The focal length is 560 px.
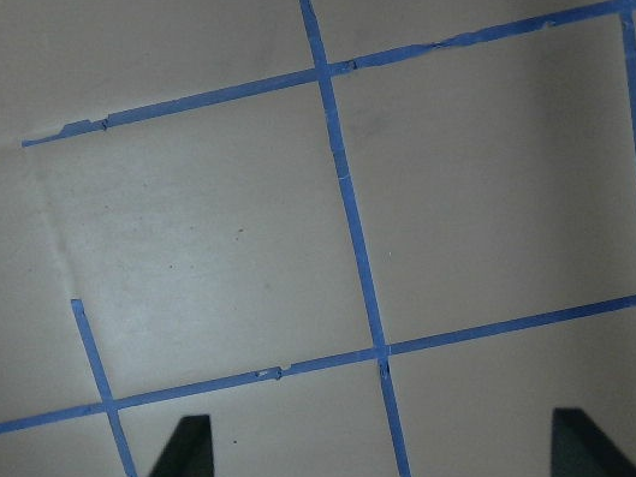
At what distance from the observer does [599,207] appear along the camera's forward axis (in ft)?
1.490

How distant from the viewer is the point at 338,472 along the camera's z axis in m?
0.518

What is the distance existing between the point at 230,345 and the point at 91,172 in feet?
0.611

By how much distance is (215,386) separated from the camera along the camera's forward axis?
1.651 feet

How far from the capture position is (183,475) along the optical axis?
122 millimetres

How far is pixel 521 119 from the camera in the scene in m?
0.441

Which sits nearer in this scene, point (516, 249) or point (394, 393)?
point (516, 249)

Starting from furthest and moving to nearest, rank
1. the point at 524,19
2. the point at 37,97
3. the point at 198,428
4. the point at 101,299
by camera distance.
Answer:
the point at 101,299 → the point at 37,97 → the point at 524,19 → the point at 198,428

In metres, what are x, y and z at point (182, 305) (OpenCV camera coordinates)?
(-0.117, 0.058, 0.488)

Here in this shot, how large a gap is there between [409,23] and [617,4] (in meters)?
0.161

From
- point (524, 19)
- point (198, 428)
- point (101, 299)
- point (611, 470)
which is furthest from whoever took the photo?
point (101, 299)

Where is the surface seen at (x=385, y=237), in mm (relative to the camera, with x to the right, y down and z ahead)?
(56, -1, 467)

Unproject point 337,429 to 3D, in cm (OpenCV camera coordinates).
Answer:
(1.7, 17.2, 50.8)

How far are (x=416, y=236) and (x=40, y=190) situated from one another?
0.315 meters

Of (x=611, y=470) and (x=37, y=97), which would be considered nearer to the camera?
(x=611, y=470)

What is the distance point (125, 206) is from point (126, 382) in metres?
0.159

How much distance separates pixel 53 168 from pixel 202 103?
0.136 meters

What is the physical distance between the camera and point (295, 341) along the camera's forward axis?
49.1cm

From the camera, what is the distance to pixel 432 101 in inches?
17.36

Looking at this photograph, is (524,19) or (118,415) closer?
(524,19)

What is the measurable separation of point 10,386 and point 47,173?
19.8 centimetres

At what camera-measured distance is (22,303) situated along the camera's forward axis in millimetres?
493

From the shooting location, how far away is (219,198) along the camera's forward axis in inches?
18.34
